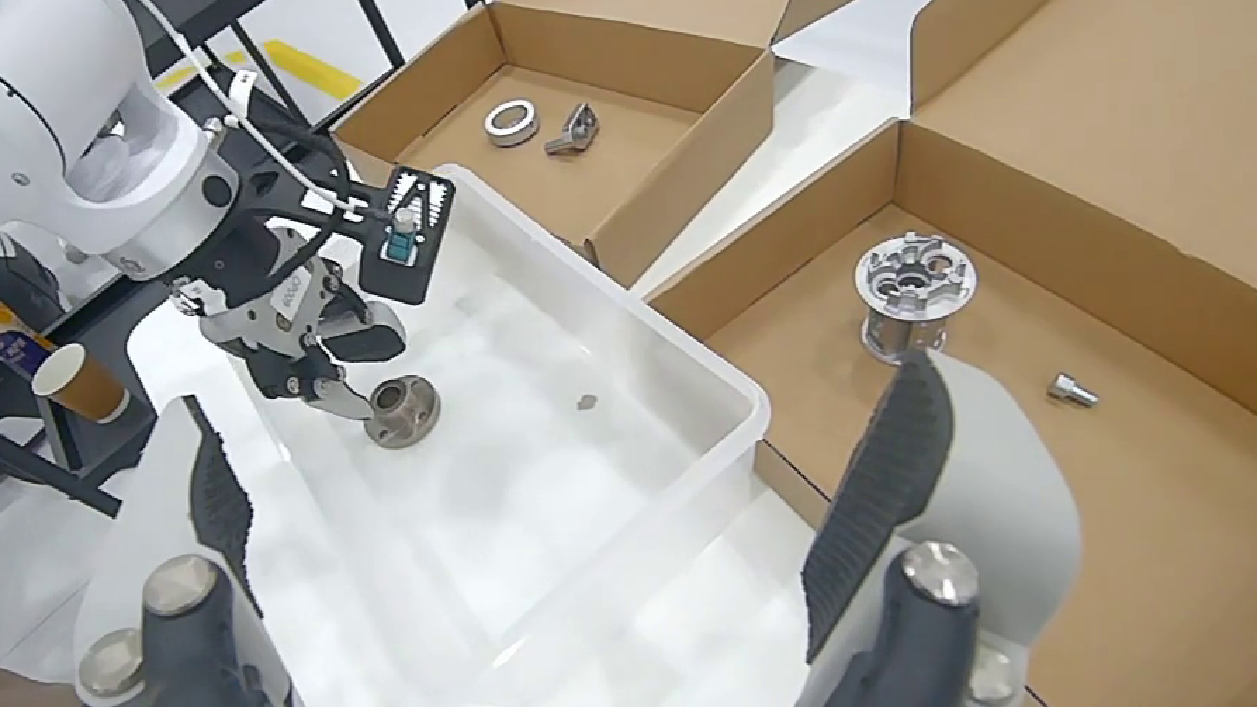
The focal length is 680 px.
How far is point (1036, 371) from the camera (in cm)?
36.0
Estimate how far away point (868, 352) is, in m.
0.395
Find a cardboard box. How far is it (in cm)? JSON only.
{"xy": [643, 6], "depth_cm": 58.5}
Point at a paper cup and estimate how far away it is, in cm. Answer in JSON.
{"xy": [68, 377], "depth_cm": 83.7}
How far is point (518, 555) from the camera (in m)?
0.387
